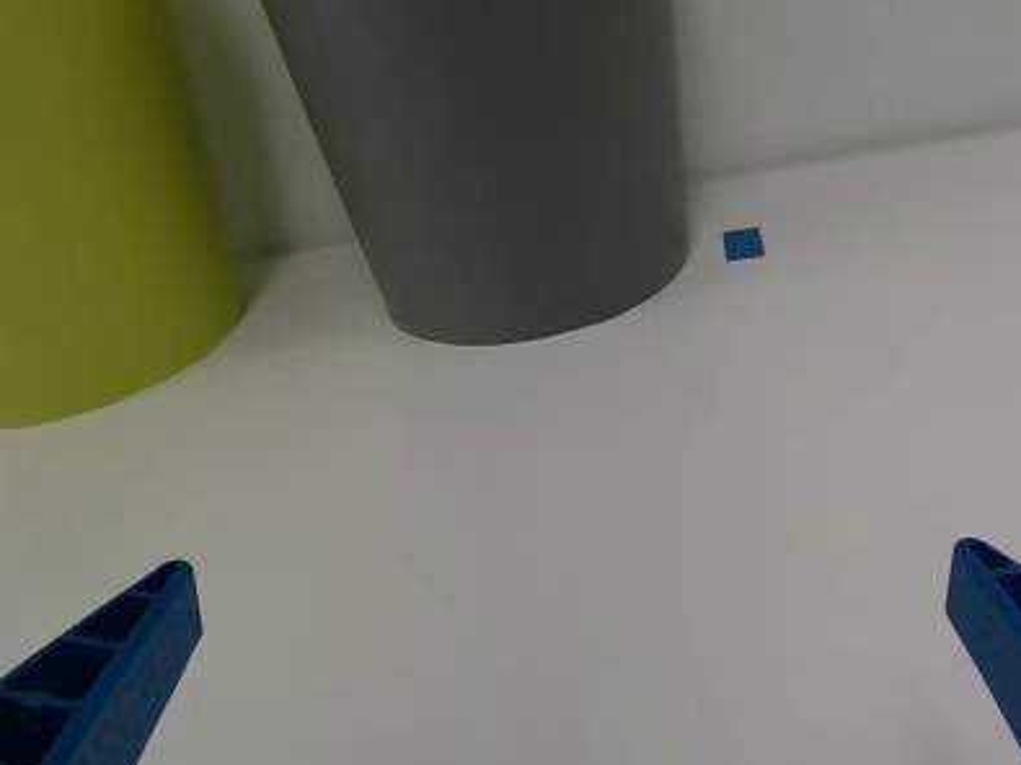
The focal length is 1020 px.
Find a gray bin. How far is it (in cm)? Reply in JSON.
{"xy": [476, 21], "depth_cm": 39.1}
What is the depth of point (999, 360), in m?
0.371
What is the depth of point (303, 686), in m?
0.285
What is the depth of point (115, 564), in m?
0.358
